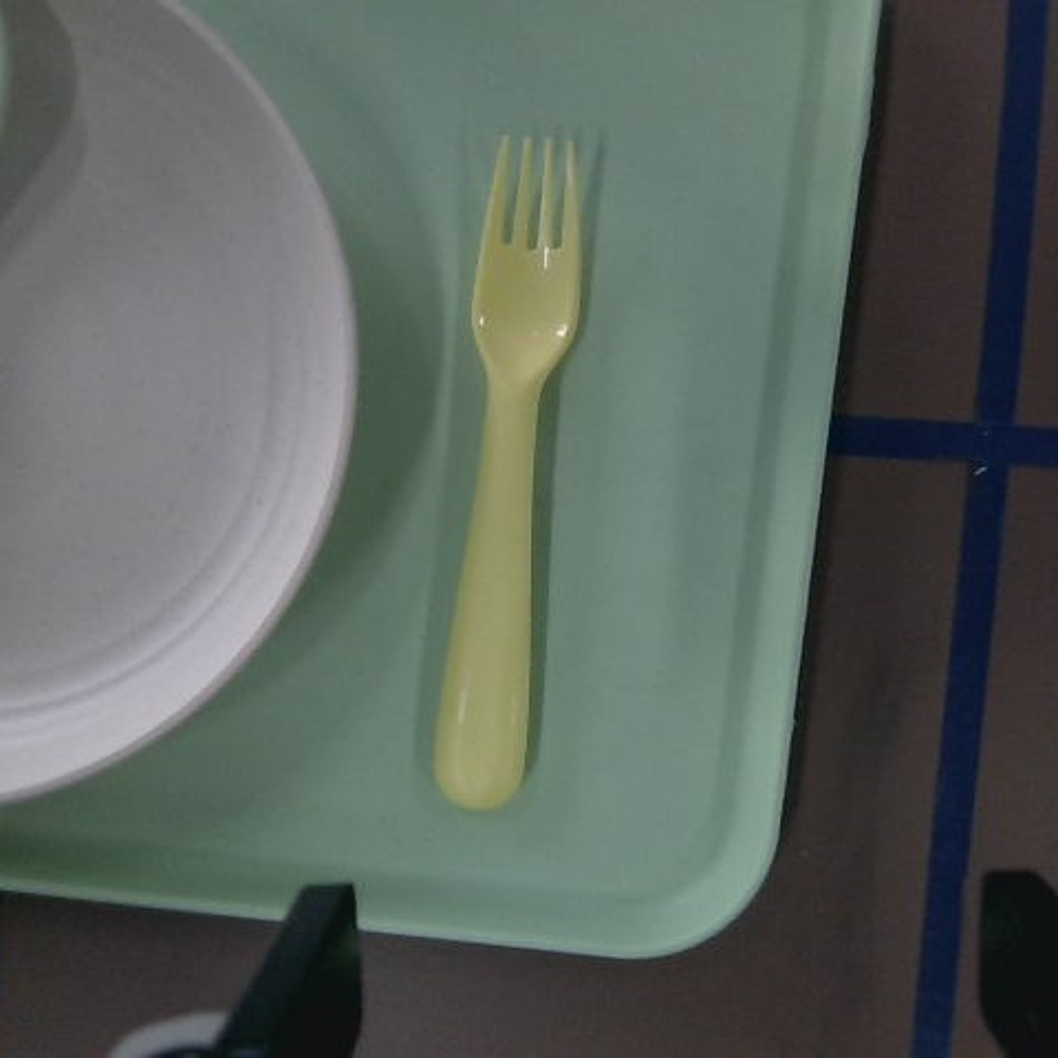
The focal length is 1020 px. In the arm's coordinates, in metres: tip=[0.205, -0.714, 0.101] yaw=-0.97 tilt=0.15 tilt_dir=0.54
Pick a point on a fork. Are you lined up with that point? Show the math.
Fork: pixel (530, 263)
Going straight down, the gripper lands at: (635, 781)
Error right in the image ≈ -0.023 m
Error up in the image ≈ 0.126 m
Image right, in the arm's axes = (cos(yaw), sin(yaw)) = (cos(-0.97), sin(-0.97)) = (0.565, -0.825)
Image up, in the arm's axes = (-sin(yaw), cos(yaw)) = (0.825, 0.565)
Move = error right × image right + error up × image up = -0.023 × (0.565, -0.825) + 0.126 × (0.825, 0.565) = (0.091, 0.090) m
Goal = tip + move = (0.205, -0.714) + (0.091, 0.090) = (0.296, -0.624) m
Length of the move = √(0.091² + 0.090²) = 0.128 m
Lined up (within 0.02 m)? 0.128 ≥ 0.02, so no
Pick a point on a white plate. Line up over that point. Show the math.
White plate: pixel (120, 362)
Going straight down, the gripper lands at: (635, 781)
Error right in the image ≈ -0.122 m
Error up in the image ≈ 0.104 m
Image right, in the arm's axes = (cos(yaw), sin(yaw)) = (cos(-0.97), sin(-0.97)) = (0.565, -0.825)
Image up, in the arm's axes = (-sin(yaw), cos(yaw)) = (0.825, 0.565)
Move = error right × image right + error up × image up = -0.122 × (0.565, -0.825) + 0.104 × (0.825, 0.565) = (0.017, 0.159) m
Goal = tip + move = (0.205, -0.714) + (0.017, 0.159) = (0.222, -0.555) m
Length of the move = √(0.017² + 0.159²) = 0.160 m
Lined up before the move (within 0.02 m)? 0.160 ≥ 0.02, so no
